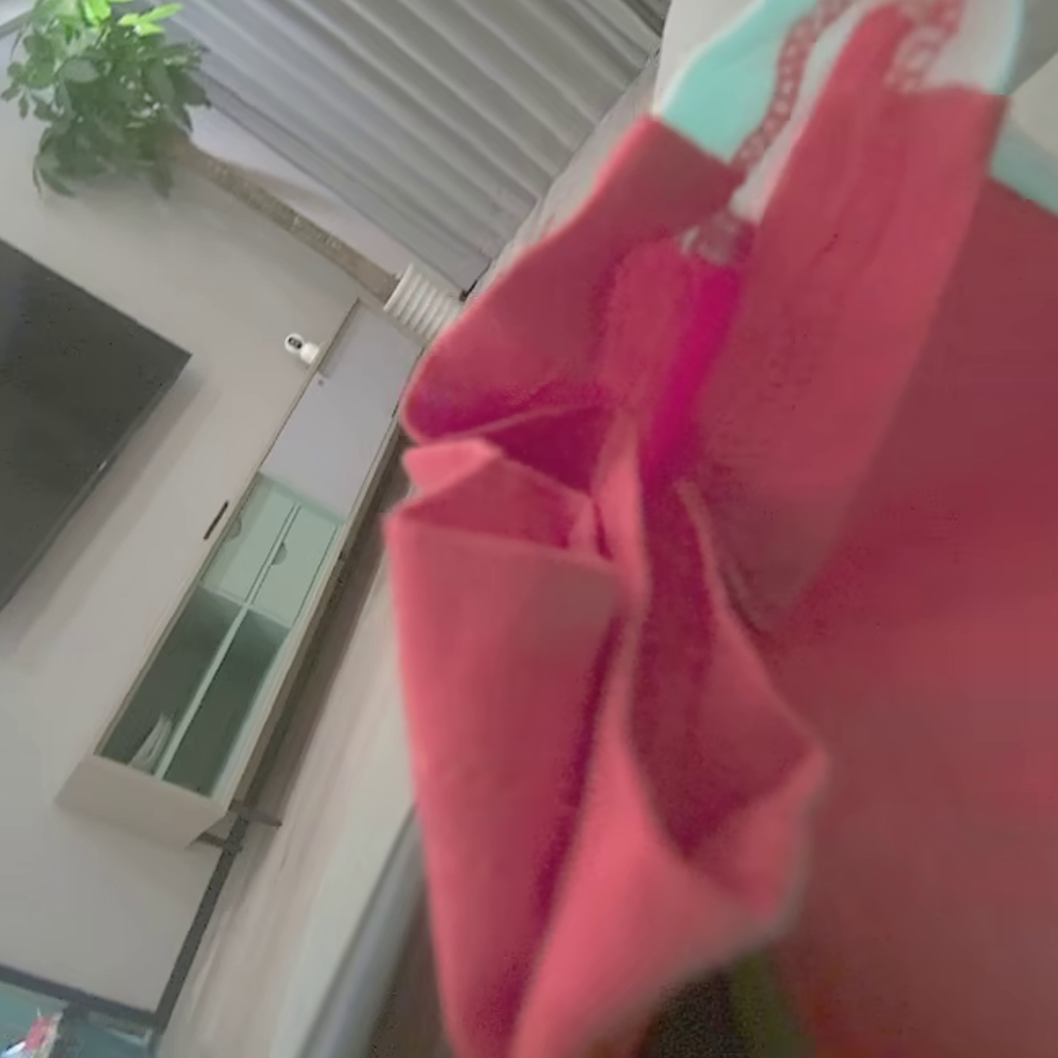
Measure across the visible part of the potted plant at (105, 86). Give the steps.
True size: about 75.2 cm
Endpoints: (58, 191), (139, 11)
Size in the image = sqrt((139 - 58)^2 + (191 - 11)^2) = 197 px
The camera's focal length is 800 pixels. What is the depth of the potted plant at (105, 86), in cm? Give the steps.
Distance from the camera = focal length * true size / size in the image = 800 * 75.2 / 197 = 305.4 cm
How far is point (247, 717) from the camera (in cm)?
217.1
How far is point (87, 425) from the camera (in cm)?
254.4
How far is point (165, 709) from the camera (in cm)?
206.4
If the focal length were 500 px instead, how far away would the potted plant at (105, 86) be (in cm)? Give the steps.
Distance from the camera = focal length * true size / size in the image = 500 * 75.2 / 197 = 190.9 cm
